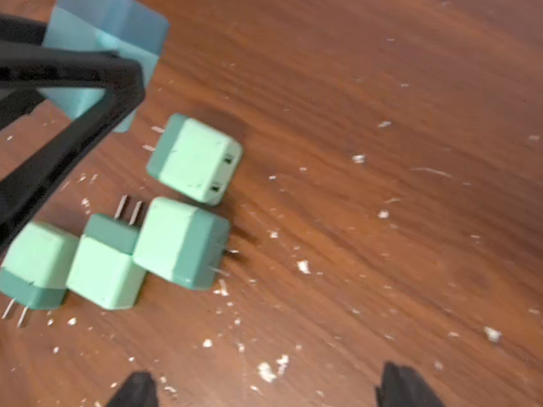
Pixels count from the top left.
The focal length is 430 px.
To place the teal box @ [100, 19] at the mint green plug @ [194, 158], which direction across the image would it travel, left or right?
right
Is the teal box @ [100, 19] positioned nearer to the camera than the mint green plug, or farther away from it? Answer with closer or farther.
closer
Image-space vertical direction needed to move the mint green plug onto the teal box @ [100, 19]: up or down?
up
